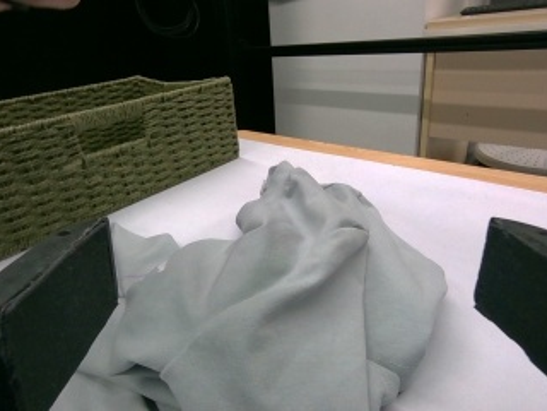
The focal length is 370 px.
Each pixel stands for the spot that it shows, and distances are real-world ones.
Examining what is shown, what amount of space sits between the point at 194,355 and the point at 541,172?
5.808 feet

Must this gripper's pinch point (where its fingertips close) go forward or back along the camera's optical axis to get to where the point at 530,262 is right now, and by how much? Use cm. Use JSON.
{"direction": "back", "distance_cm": 3.4}

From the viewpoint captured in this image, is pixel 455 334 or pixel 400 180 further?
pixel 400 180

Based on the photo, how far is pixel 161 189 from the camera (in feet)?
1.55

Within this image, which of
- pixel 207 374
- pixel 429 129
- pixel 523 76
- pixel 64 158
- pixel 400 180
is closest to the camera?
pixel 207 374

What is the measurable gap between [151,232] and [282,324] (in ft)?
0.80

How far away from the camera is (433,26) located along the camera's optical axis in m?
1.26

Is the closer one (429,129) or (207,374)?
(207,374)

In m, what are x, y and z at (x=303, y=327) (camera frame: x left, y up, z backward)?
(-0.014, -0.059, -0.178)

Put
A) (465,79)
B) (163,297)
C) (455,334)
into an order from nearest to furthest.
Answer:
(163,297) → (455,334) → (465,79)

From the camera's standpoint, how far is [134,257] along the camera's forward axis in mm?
328

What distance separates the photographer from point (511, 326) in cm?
8.5

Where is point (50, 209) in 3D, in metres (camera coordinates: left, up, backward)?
(0.236, -0.005, -0.381)

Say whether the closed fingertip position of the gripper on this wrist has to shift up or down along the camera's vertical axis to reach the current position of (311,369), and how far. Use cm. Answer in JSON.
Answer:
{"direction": "down", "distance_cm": 6.6}

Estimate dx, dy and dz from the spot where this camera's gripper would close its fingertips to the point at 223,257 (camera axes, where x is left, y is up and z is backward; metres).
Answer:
(0.034, -0.021, -0.096)

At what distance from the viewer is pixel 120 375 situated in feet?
0.67

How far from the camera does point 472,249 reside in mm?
303

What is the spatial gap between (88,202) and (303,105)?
1.34 meters

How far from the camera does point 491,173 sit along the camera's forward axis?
1.563 ft

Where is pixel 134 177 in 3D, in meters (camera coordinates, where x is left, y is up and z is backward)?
(0.169, 0.034, -0.442)

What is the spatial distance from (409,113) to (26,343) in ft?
4.90

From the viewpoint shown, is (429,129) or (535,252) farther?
(429,129)

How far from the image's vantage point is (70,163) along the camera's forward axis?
1.269 feet

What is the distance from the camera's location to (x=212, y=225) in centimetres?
38.0

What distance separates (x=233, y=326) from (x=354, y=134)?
1.47 m

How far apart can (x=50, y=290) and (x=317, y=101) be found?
5.269ft

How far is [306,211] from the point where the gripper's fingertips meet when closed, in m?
0.12
